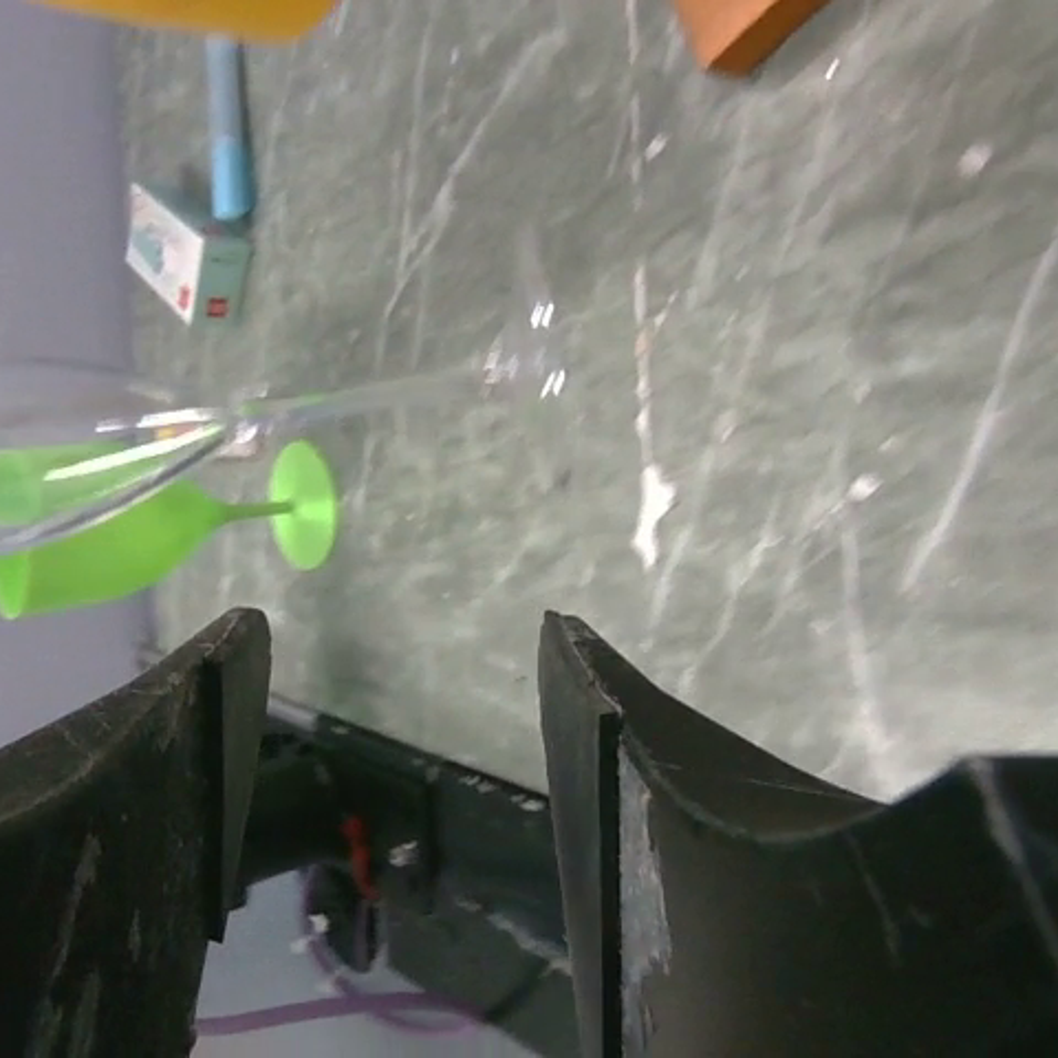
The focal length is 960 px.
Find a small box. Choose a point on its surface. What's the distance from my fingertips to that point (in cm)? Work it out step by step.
Where the fingertips would meet: pixel (403, 645), depth ≈ 14.9 cm
Small box: pixel (186, 254), depth ≈ 58.0 cm
Forward = object depth - fingertip depth = 58.0 - 14.9 = 43.1 cm
Right of the fingertips ≈ -14.9 cm
Down from the fingertips ≈ -18.3 cm
Total distance = √(forward² + right² + down²) = √(43.1² + (-14.9)² + (-18.3)²) = 49.1 cm
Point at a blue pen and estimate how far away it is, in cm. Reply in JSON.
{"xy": [232, 175], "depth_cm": 56.5}
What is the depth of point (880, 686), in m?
0.29
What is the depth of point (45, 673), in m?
0.74
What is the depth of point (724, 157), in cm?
31.5
